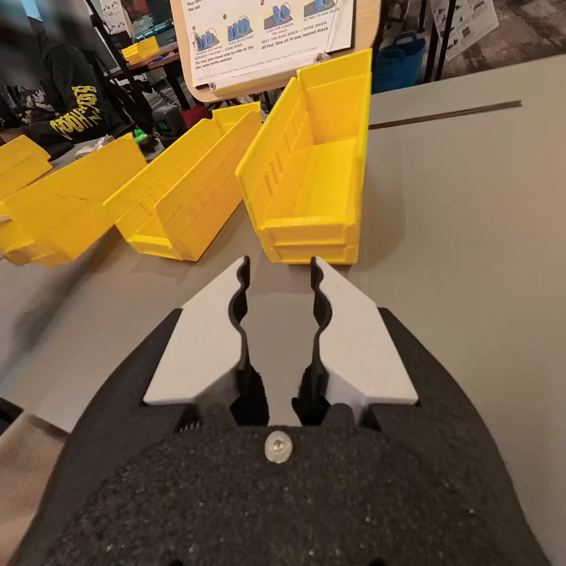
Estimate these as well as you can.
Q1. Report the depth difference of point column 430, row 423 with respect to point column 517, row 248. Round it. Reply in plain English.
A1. Looks like -17 cm.

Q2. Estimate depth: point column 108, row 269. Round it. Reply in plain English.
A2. Estimated at 40 cm.

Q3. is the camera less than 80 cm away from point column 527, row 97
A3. yes

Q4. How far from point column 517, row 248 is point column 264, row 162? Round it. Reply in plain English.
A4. Around 26 cm.

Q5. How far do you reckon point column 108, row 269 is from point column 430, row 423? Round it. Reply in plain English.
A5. Best guess: 48 cm.

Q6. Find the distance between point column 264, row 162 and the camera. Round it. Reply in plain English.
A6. Looks like 25 cm.

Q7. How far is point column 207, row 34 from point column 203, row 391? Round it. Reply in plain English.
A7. Around 57 cm, point to point.

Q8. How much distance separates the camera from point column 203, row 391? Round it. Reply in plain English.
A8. Close to 6 cm.

